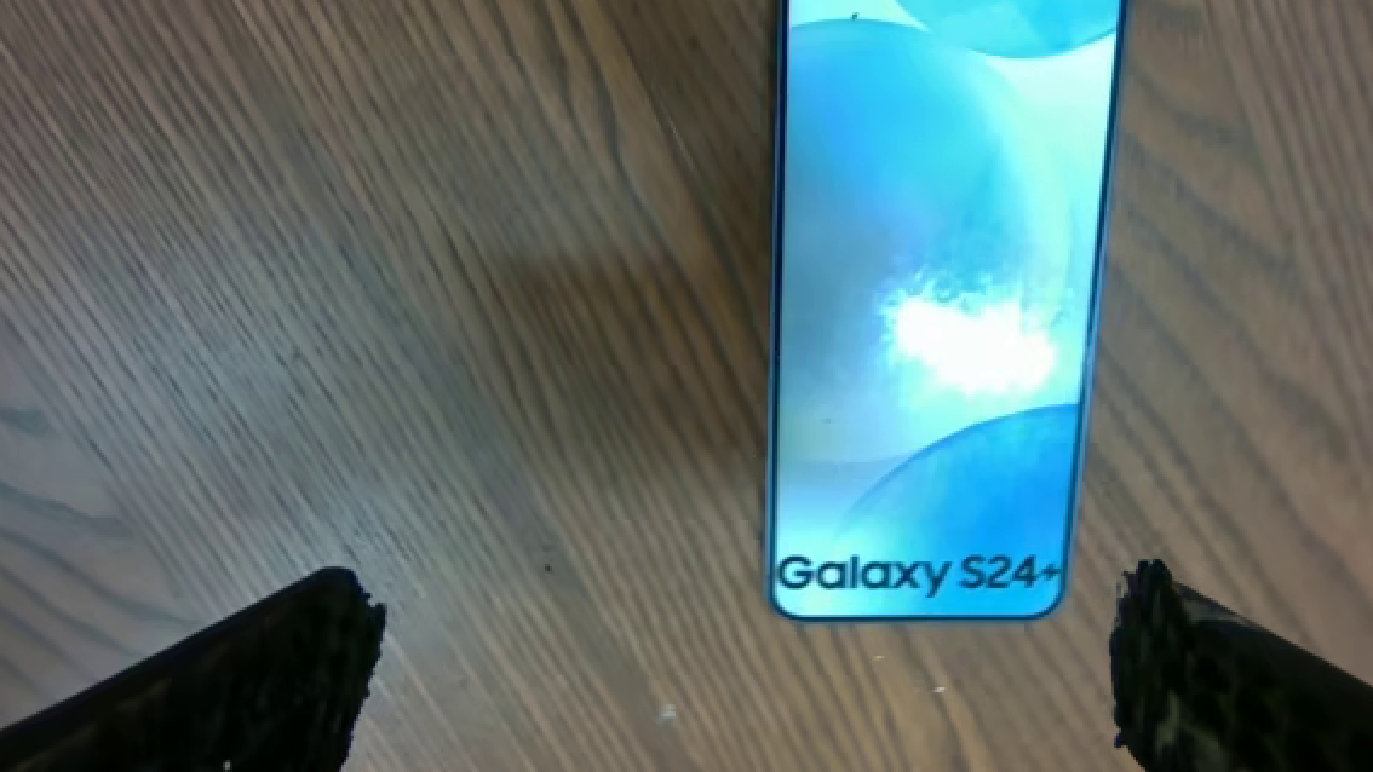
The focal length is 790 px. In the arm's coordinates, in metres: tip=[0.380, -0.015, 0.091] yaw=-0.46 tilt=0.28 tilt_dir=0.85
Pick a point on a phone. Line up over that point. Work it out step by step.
Phone: at (950, 42)
Spot straight below the gripper: (721, 400)
Error right in the picture ≈ 0.049 m
Error up in the picture ≈ 0.082 m
Picture right, in the arm's axes = (cos(yaw), sin(yaw)) = (cos(-0.46), sin(-0.46)) = (0.896, -0.444)
Picture up, in the arm's axes = (-sin(yaw), cos(yaw)) = (0.444, 0.896)
Move = error right * picture right + error up * picture up = 0.049 * (0.896, -0.444) + 0.082 * (0.444, 0.896) = (0.080, 0.052) m
Target = tip + move = (0.380, -0.015) + (0.080, 0.052) = (0.460, 0.037) m
Distance to move = sqrt(0.080^2 + 0.052^2) = 0.095 m
Already lined up (within 0.02 m)? 0.095 >= 0.02, so no
